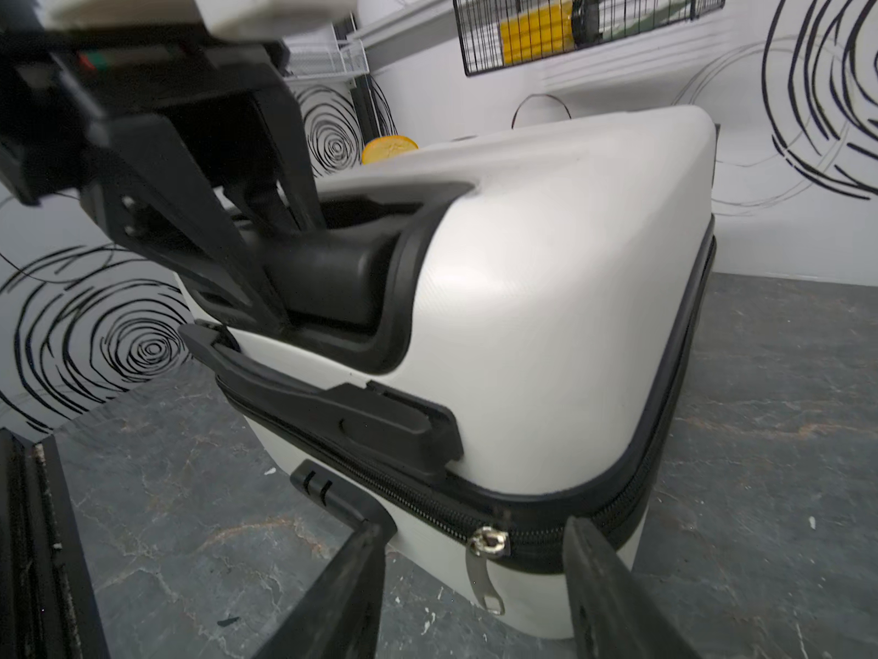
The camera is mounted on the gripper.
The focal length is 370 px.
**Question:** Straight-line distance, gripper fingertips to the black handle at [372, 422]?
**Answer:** 0.056 meters

